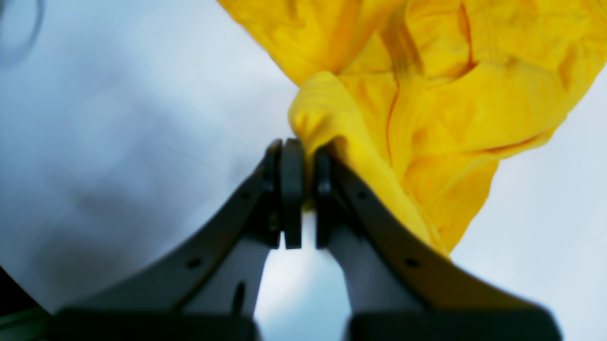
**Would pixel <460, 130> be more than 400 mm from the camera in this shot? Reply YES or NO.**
NO

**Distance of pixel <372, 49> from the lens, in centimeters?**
Roughly 17.8 cm.

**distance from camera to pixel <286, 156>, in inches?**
About 3.8 in.

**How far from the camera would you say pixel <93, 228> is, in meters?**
Estimated at 0.231 m.

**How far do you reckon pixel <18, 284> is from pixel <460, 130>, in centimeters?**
About 39.0 cm apart.

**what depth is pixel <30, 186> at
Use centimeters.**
Estimated at 23.9 cm.

